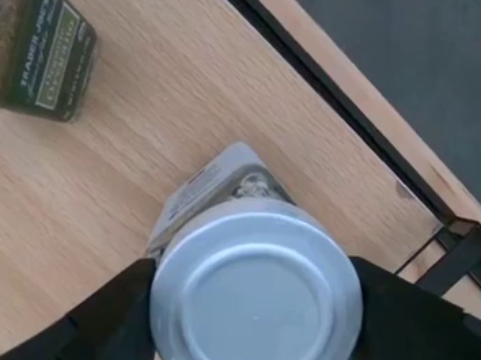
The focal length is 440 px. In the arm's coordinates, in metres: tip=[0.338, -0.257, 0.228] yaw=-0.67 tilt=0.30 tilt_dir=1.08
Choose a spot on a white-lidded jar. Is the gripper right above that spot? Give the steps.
White-lidded jar: at (253, 304)
Spot straight below the gripper: (250, 282)
Offset right in the picture ~ 0.000 m
Offset up in the picture ~ 0.000 m
Picture right, in the arm's axes = (cos(yaw), sin(yaw)) = (cos(-0.67), sin(-0.67)) = (0.784, -0.621)
Picture up, in the arm's axes = (-sin(yaw), cos(yaw)) = (0.621, 0.784)
Move = offset right * picture right + offset up * picture up = 0.000 * (0.784, -0.621) + 0.000 * (0.621, 0.784) = (0.000, 0.000) m
Goal = tip + move = (0.338, -0.257) + (0.000, 0.000) = (0.338, -0.257) m
Length of the move = sqrt(0.000**2 + 0.000**2) = 0.000 m
Lined up (within 0.02 m)? 0.000 < 0.02, so yes
